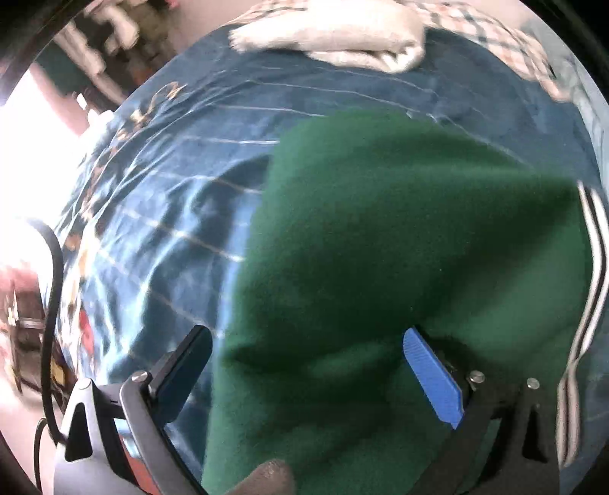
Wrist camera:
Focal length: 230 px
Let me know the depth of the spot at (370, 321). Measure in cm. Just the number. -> 11.9
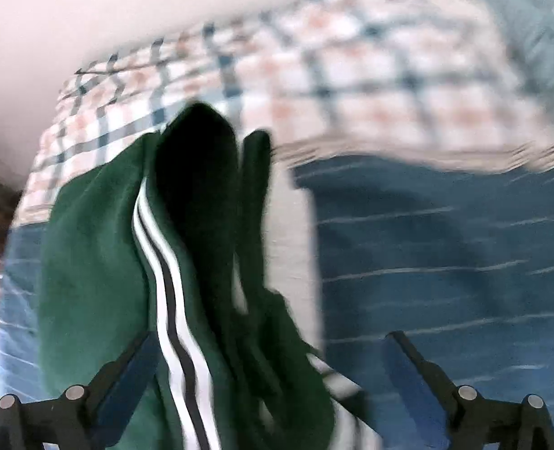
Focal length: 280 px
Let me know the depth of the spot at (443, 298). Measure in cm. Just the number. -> 16.2
